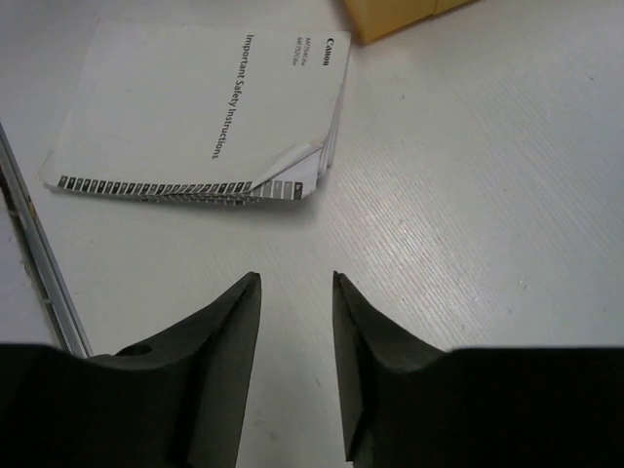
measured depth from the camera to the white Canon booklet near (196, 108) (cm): 35
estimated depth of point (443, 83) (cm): 33
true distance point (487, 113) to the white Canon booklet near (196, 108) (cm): 26
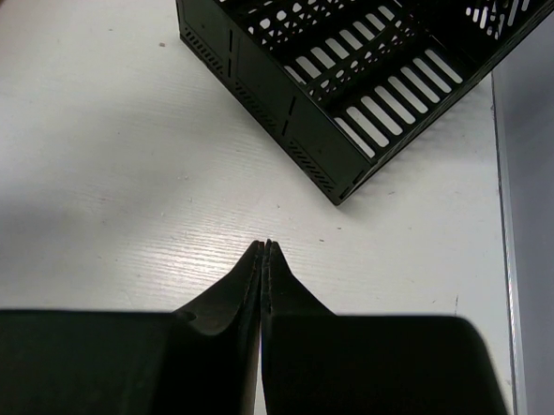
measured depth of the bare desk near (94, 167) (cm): 34
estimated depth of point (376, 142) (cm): 38
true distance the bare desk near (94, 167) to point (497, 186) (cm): 41
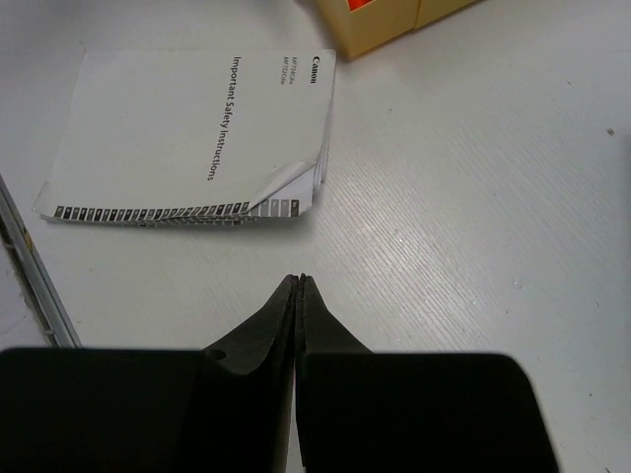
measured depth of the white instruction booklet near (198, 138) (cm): 35
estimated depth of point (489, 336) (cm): 30
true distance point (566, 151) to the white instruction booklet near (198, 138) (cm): 32
